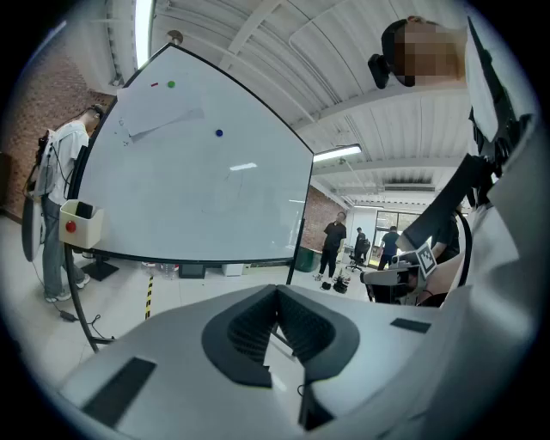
The actual distance between the blue magnet near (218, 133) and the spot at (305, 165) is close to 0.7 meters.
Measured from the camera, the blue magnet near (218, 133) is 0.5 meters away.
The range from the camera to the spot at (200, 287) is 1.5 meters.
Looking at the spot at (345, 181) and the spot at (198, 269), what sits nearer the lens is the spot at (198, 269).
The distance from the camera to the spot at (291, 179) is 0.9 meters.
Looking through the camera, the spot at (305, 165) is about 1.0 meters away.
The 3D distance between the spot at (198, 269) and the spot at (200, 287) comes to 0.3 meters.
